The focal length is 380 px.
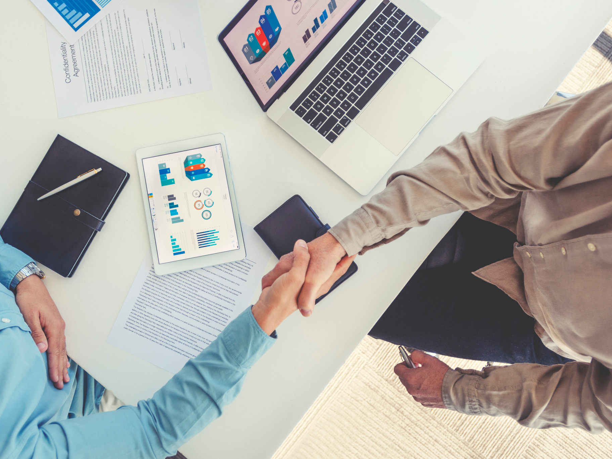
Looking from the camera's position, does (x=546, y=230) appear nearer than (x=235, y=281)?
Yes

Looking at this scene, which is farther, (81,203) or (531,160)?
(81,203)

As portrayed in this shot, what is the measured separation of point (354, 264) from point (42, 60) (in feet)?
2.65

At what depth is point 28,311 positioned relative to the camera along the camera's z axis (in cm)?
76

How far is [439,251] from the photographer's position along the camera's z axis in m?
0.91

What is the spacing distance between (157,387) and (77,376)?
0.82 ft

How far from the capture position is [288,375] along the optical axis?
749mm

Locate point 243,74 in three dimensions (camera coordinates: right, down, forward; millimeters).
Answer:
(-128, -316, 763)

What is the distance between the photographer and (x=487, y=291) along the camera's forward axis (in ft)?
2.96

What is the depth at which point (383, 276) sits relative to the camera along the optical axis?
759 millimetres

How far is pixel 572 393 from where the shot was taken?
27.1 inches

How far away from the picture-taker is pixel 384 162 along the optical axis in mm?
756

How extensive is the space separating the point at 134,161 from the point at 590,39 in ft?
3.15

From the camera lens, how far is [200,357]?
69 cm

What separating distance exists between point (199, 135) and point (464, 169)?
53 cm

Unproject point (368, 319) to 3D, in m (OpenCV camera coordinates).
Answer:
(0.12, 0.18, 0.75)

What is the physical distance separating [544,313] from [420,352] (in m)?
0.33

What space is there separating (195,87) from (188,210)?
0.27 m

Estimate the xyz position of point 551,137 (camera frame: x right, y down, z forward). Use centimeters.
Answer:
(35, -13, 54)

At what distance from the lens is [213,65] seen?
80 centimetres
